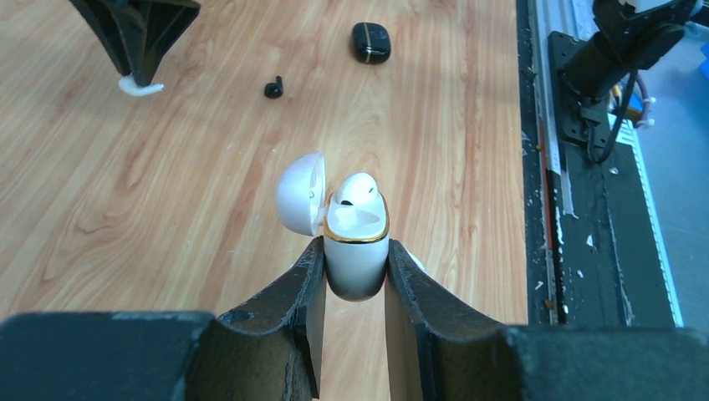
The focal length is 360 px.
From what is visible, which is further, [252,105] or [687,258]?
[687,258]

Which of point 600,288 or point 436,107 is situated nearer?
point 600,288

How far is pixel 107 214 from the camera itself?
27.9 centimetres

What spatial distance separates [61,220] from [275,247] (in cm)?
16.0

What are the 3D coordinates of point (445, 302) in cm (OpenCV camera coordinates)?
(2.0, 2.4, 8.7)

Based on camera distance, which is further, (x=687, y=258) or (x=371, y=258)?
(x=687, y=258)

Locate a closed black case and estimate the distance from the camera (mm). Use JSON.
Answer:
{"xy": [370, 42], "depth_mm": 400}

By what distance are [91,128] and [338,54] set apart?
253mm

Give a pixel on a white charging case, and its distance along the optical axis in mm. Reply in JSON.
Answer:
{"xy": [356, 259], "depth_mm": 114}

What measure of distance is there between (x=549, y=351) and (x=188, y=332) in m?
0.033

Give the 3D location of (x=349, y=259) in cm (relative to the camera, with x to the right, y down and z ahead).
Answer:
(-0.4, 1.8, 11.4)

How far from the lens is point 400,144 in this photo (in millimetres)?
373

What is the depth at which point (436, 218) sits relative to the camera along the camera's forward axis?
0.343m

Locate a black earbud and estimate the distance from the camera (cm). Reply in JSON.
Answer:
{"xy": [273, 87], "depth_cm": 35.8}

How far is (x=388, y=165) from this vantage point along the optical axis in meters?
0.358

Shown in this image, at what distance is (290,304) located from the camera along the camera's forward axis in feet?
0.272

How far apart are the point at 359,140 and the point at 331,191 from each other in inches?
2.63

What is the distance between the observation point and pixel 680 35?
35.8 cm

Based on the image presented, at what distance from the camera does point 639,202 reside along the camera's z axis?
40.8cm

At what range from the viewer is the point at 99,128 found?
1.015ft
